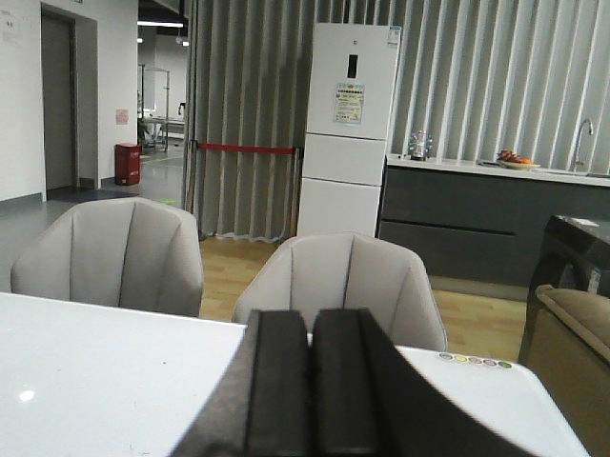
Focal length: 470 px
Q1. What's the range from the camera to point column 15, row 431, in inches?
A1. 24.6 in.

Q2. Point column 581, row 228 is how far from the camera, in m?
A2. 1.944 m.

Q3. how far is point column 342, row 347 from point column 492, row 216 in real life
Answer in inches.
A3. 137.6 in.

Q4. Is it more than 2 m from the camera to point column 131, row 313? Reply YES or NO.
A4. NO.

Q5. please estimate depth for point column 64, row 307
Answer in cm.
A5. 99.0 cm.

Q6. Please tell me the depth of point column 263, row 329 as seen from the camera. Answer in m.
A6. 0.110 m.

